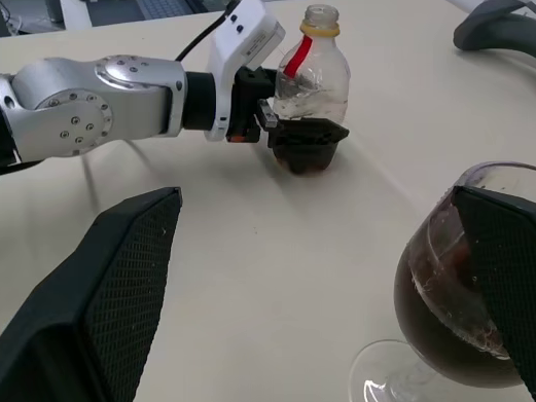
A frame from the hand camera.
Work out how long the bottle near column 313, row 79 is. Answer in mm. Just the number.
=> 92
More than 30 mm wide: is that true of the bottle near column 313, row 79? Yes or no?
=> Yes.
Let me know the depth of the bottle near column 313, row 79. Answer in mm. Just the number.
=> 334
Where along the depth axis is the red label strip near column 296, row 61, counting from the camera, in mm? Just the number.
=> 330
